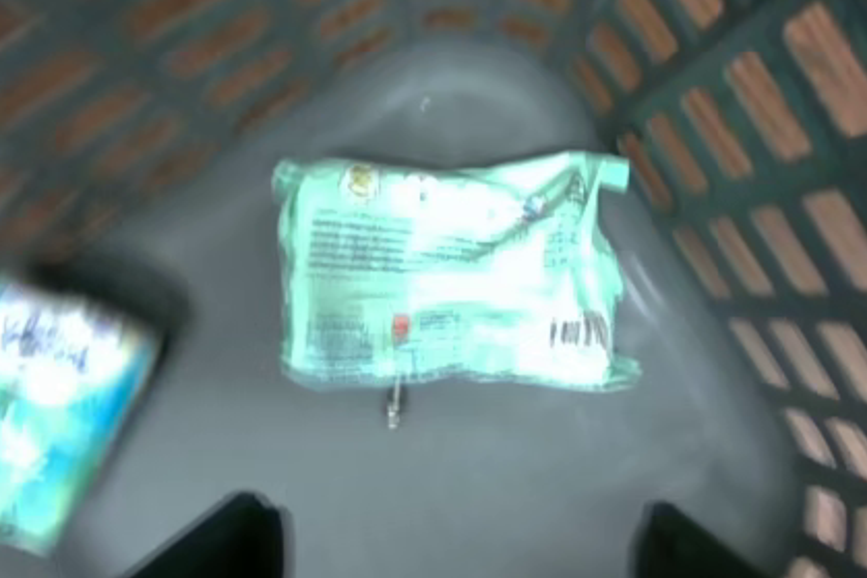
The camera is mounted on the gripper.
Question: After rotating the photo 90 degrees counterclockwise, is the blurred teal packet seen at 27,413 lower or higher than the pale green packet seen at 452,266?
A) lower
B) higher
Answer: A)

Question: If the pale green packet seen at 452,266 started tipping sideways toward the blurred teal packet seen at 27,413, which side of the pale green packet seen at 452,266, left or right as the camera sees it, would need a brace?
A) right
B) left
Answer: B)

